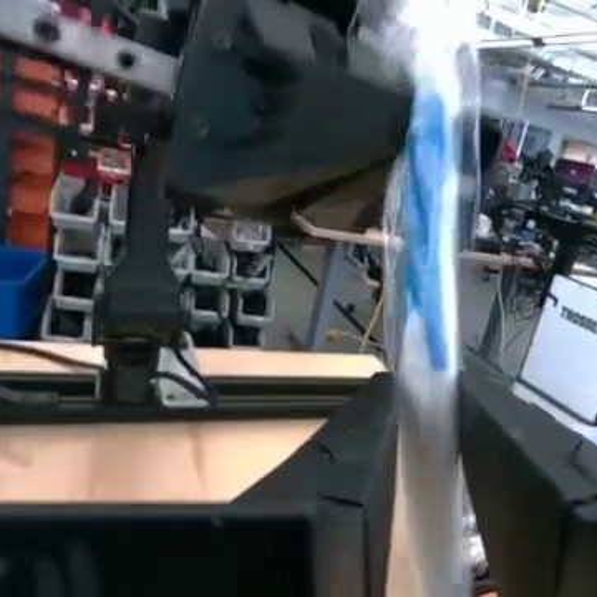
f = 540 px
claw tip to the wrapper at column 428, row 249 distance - 2.9 centimetres
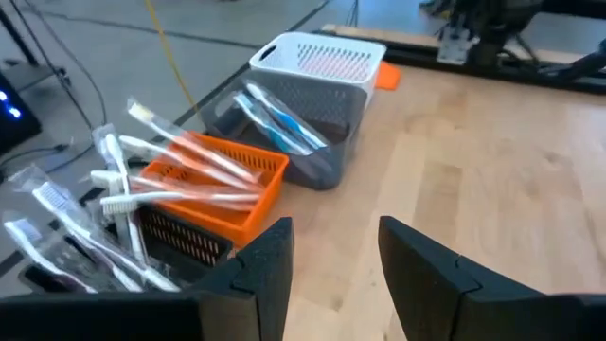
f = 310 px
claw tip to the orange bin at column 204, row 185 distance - 27.8 centimetres
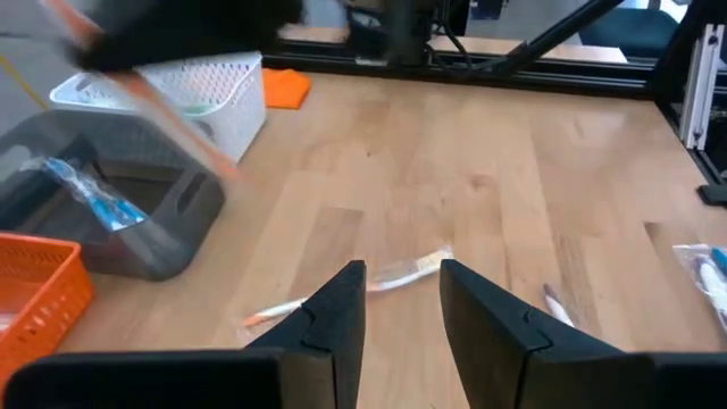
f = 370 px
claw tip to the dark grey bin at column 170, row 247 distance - 26.3 centimetres
